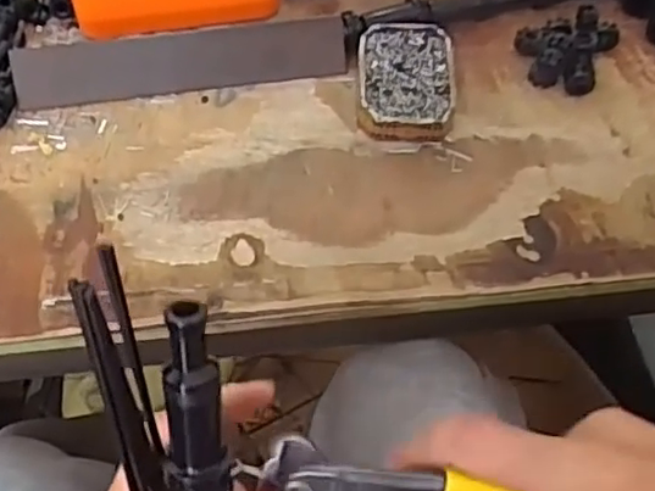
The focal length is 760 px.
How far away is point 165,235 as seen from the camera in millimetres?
443

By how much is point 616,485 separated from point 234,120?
1.106 ft

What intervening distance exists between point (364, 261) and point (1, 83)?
0.861 feet

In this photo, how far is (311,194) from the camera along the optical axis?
463 millimetres

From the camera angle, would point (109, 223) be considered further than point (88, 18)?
No

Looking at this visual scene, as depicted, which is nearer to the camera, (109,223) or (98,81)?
(109,223)

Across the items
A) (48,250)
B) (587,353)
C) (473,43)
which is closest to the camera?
(48,250)

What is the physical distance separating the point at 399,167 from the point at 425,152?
0.020 m

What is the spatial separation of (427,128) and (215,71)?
0.147 meters

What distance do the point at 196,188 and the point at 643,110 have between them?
291 millimetres

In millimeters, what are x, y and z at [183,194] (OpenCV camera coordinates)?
(-88, -31, 460)

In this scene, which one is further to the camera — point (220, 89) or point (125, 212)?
point (220, 89)

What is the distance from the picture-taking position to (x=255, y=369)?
1178 millimetres

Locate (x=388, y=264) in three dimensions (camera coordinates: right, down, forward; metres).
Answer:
(0.035, 0.011, 0.437)

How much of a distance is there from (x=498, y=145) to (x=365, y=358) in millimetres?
159

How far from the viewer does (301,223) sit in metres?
0.451

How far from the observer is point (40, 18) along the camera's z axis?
20.85 inches

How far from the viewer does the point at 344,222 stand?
0.452 m

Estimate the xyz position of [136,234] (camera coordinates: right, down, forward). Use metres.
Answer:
(-0.113, -0.006, 0.441)

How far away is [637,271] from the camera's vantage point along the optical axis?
0.439 meters

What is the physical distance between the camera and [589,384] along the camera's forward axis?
1.228m

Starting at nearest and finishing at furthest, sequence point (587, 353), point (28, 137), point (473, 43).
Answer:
point (28, 137) < point (473, 43) < point (587, 353)

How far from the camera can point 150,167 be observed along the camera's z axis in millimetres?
469
